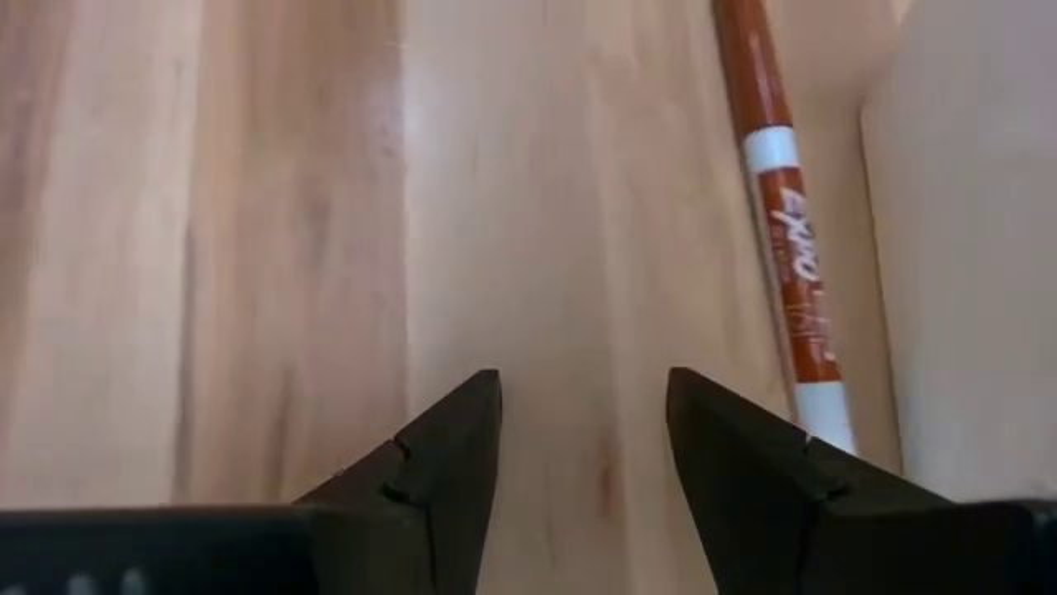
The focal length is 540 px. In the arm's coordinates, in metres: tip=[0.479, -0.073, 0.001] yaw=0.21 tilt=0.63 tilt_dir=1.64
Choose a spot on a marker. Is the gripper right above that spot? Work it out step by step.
Marker: at (750, 63)
Spot straight below the gripper: (588, 390)
Offset right in the picture ≈ 0.038 m
Offset up in the picture ≈ 0.075 m
Picture right, in the arm's axes = (cos(yaw), sin(yaw)) = (cos(0.21), sin(0.21)) = (0.978, 0.208)
Picture up, in the arm's axes = (-sin(yaw), cos(yaw)) = (-0.208, 0.978)
Move = offset right * picture right + offset up * picture up = 0.038 * (0.978, 0.208) + 0.075 * (-0.208, 0.978) = (0.022, 0.081) m
Target = tip + move = (0.479, -0.073) + (0.022, 0.081) = (0.501, 0.008) m
Length of the move = sqrt(0.022^2 + 0.081^2) = 0.084 m
Lined up (within 0.02 m)? 0.084 >= 0.02, so no
